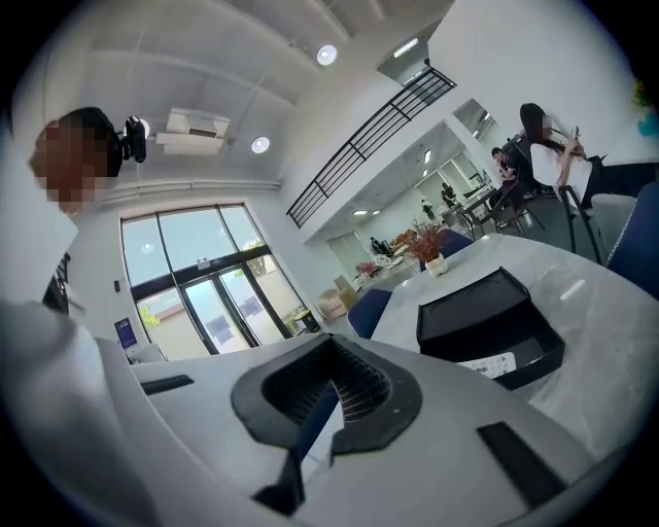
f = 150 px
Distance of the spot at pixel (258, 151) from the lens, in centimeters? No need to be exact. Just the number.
365
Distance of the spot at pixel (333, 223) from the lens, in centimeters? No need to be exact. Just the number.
512
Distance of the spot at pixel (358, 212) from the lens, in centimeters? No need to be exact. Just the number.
524
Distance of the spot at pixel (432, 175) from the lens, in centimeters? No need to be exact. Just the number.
464
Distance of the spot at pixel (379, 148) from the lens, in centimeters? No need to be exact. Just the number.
313
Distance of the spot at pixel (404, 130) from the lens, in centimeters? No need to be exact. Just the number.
270
